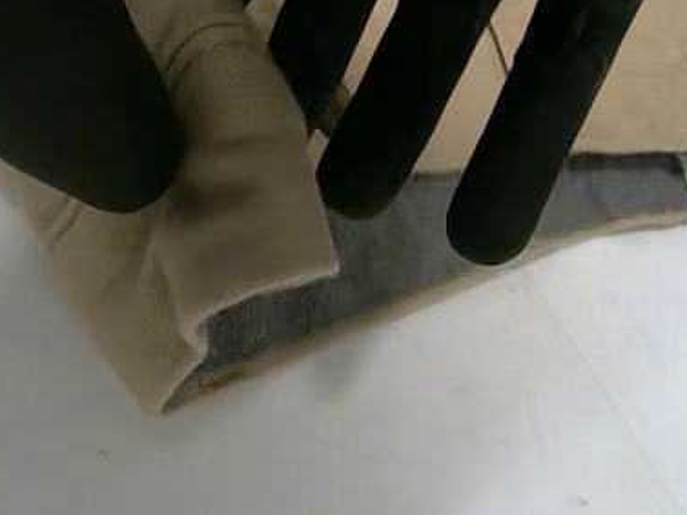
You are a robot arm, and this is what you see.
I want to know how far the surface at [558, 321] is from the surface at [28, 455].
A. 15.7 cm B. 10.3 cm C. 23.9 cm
A. 15.7 cm
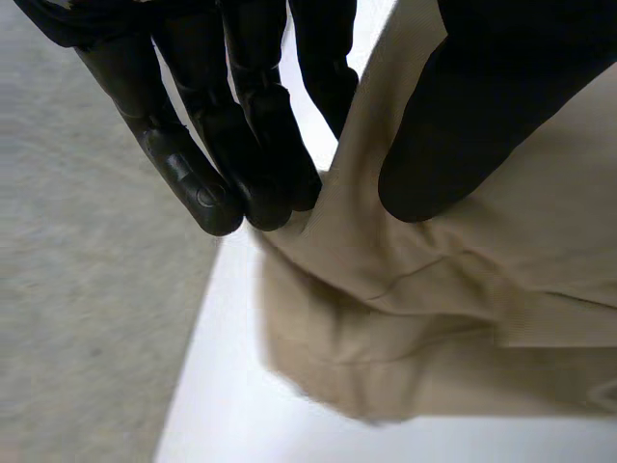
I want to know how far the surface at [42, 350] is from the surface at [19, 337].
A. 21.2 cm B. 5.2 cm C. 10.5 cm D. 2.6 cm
D. 2.6 cm
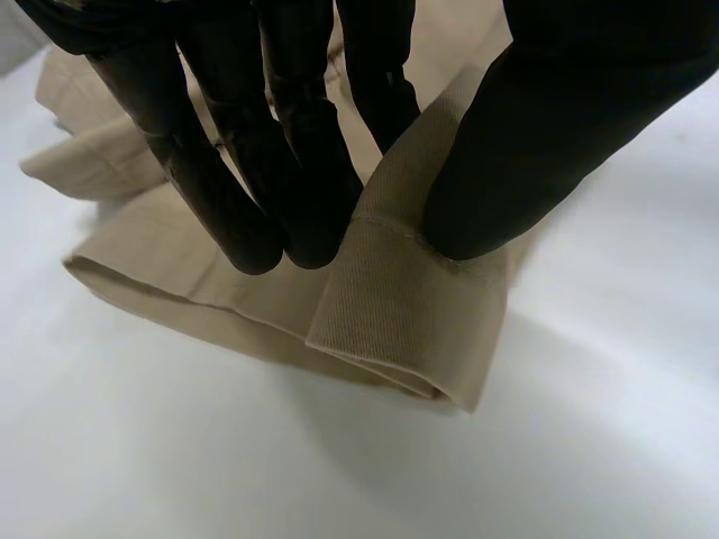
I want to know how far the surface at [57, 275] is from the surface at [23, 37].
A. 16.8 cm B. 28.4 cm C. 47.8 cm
C. 47.8 cm
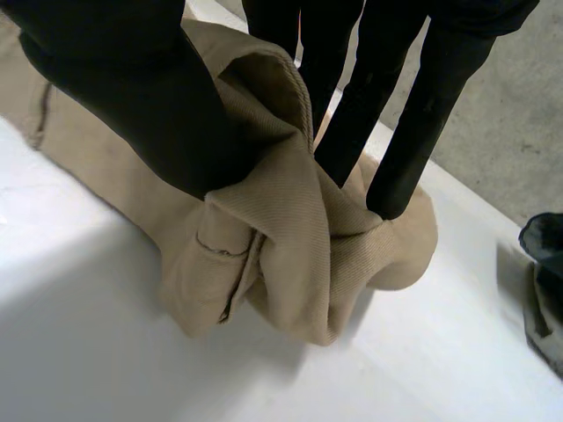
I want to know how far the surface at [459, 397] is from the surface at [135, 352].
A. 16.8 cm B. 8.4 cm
A. 16.8 cm
